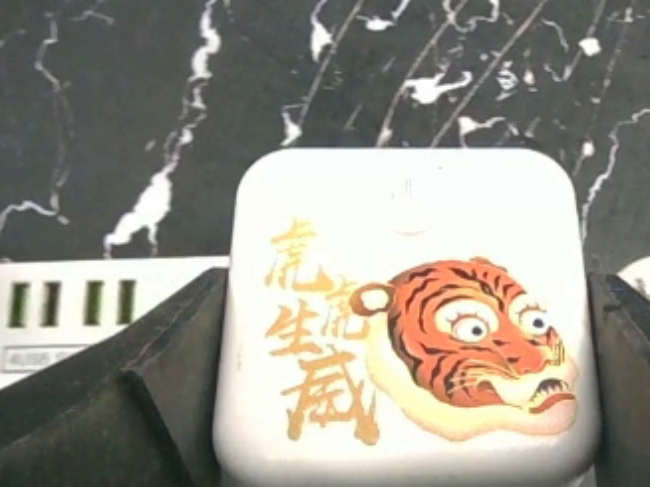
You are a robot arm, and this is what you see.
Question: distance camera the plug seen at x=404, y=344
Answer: 12.3 cm

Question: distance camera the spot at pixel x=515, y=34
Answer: 27.9 cm

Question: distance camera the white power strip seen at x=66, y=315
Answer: 25.6 cm

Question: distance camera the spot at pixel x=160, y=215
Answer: 28.9 cm

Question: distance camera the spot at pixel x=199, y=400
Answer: 13.0 cm

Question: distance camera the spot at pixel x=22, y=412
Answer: 9.2 cm

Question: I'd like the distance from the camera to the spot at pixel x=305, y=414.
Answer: 12.1 cm

